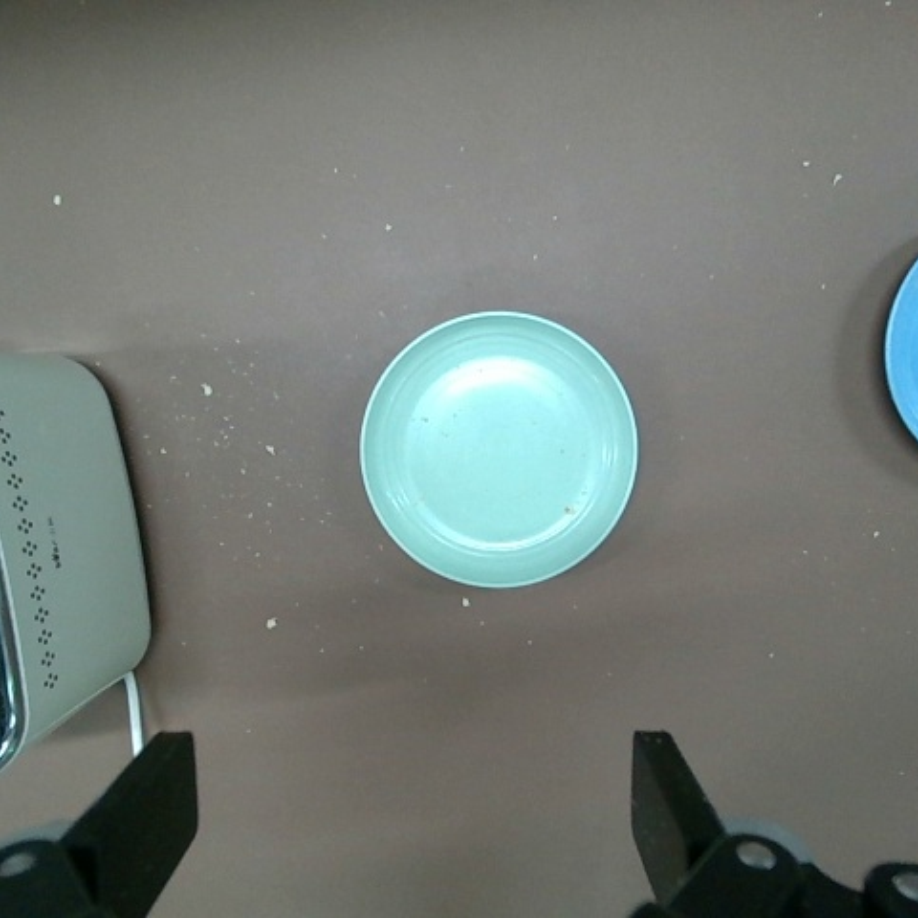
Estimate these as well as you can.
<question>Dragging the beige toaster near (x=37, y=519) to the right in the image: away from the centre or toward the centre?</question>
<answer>toward the centre</answer>
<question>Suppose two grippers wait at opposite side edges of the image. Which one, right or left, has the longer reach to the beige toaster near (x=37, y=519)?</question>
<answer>right</answer>
